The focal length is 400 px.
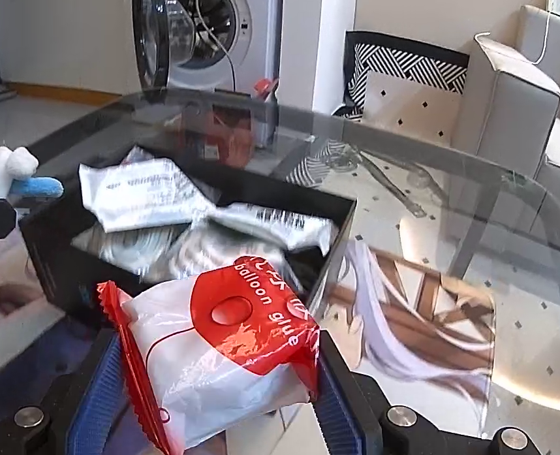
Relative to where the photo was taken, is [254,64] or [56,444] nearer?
[56,444]

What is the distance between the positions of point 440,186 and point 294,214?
0.339m

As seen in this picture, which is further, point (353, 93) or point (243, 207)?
point (353, 93)

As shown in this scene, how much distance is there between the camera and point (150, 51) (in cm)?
127.0

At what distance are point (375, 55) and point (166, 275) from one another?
1.651 m

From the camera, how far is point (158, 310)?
0.111m

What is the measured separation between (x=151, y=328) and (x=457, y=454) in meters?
0.085

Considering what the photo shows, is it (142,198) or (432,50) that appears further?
(432,50)

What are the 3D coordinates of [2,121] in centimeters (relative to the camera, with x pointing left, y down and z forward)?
(136.6, -55.7, 161.5)

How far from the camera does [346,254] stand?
0.322 meters

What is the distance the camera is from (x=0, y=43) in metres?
1.749

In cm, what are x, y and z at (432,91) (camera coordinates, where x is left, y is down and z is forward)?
(-67.0, -57.6, 157.1)

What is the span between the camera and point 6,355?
0.677 ft

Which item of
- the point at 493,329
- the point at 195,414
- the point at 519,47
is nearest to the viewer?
the point at 195,414

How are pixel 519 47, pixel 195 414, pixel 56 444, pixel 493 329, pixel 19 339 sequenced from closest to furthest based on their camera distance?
pixel 56 444, pixel 195 414, pixel 19 339, pixel 493 329, pixel 519 47

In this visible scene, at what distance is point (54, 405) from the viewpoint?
0.232ft

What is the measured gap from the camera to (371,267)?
0.313 meters

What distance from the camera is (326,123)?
0.572 m

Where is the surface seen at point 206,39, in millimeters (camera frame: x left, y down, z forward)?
(230, -645, 1249)

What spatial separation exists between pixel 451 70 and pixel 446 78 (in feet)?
0.150

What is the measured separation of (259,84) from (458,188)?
2.496ft

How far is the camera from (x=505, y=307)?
292 millimetres

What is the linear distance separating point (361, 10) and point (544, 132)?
101.9 centimetres
